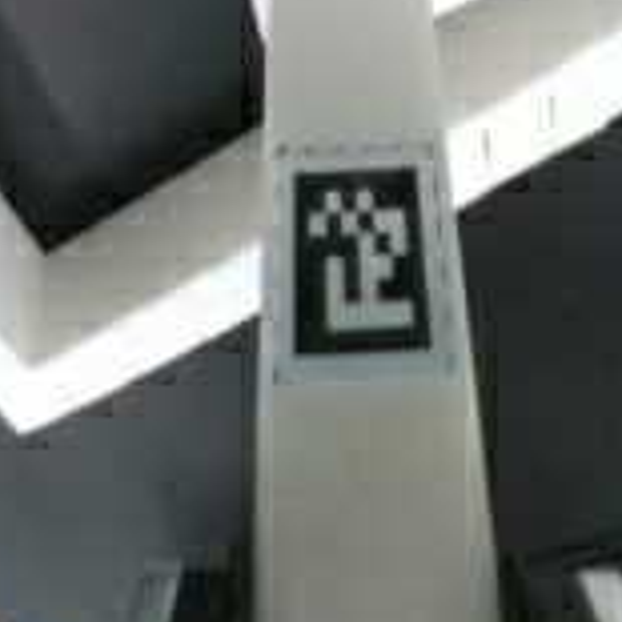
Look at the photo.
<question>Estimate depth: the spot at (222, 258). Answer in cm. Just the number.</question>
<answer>21.8</answer>
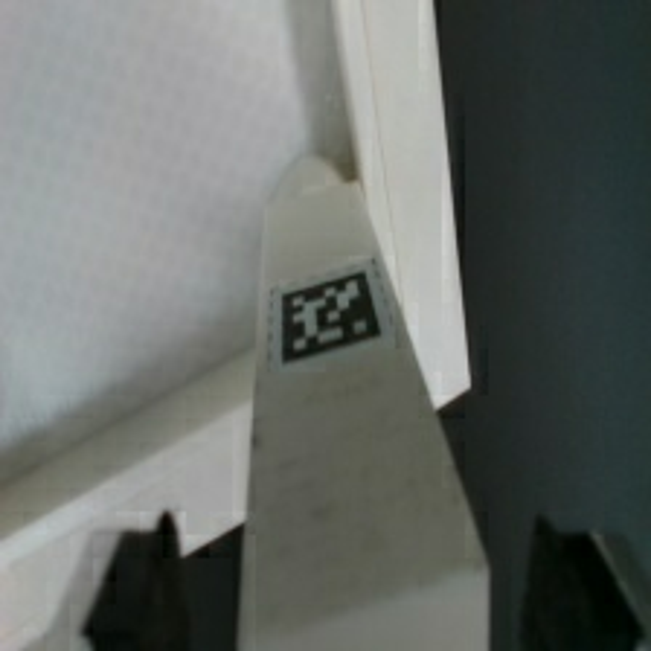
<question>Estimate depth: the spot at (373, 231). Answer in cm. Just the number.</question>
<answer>12.4</answer>
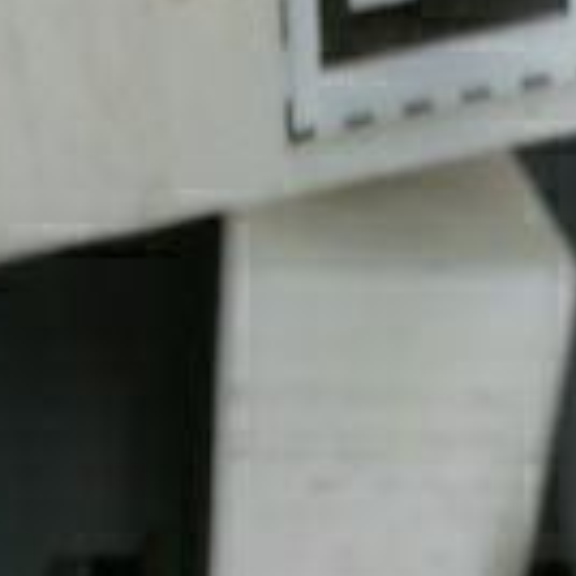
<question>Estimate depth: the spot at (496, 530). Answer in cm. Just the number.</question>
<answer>6.5</answer>
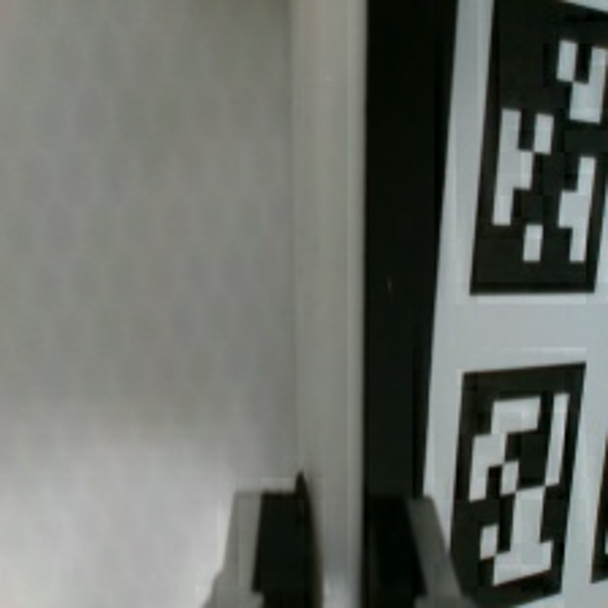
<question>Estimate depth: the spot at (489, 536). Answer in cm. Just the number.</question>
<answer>14.1</answer>
